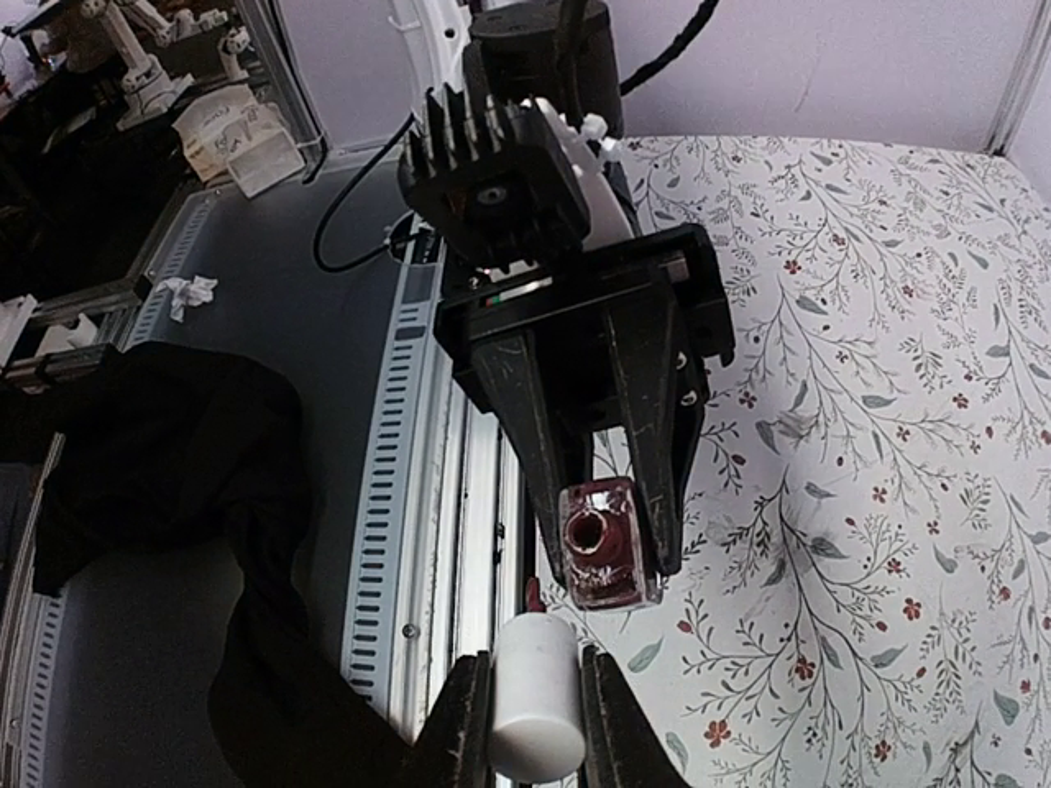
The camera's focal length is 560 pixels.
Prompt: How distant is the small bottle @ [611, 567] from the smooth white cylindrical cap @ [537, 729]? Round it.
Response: Roughly 7 centimeters.

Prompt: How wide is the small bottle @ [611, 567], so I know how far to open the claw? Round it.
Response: Roughly 2 centimeters.

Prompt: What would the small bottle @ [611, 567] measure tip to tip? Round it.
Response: Roughly 3 centimeters.

